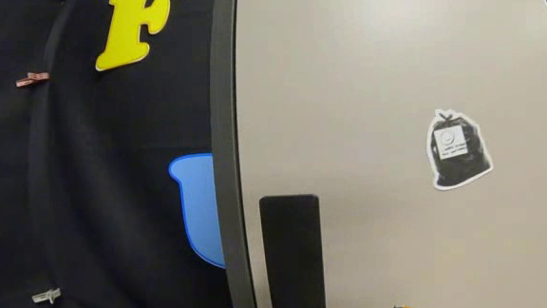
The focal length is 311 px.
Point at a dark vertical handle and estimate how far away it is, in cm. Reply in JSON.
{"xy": [295, 285], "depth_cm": 17.5}
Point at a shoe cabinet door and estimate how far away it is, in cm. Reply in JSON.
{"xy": [428, 113], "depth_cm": 16.7}
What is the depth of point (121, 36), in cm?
59.5
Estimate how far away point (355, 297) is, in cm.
17.9
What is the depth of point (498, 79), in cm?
16.2
